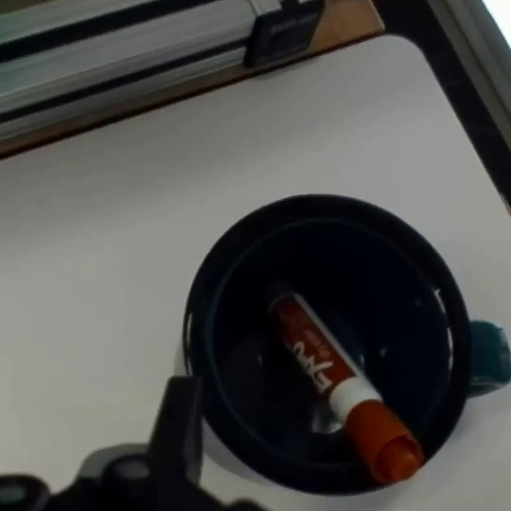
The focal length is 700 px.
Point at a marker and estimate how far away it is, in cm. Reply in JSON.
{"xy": [386, 446], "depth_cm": 23.8}
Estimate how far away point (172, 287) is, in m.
0.327
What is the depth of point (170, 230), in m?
0.333
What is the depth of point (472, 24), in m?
1.295
